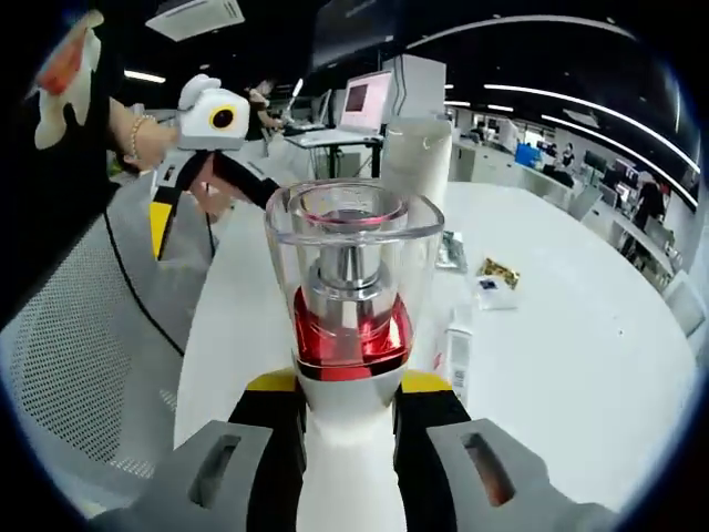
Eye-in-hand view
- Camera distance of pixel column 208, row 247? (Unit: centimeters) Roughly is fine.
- 36 cm
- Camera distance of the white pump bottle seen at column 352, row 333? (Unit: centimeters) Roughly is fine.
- 7 cm
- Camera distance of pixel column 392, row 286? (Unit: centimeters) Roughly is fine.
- 6 cm
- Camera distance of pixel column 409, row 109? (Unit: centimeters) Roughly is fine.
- 368 cm
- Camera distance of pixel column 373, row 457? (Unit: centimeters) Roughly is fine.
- 13 cm
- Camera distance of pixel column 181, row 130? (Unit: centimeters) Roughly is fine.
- 16 cm
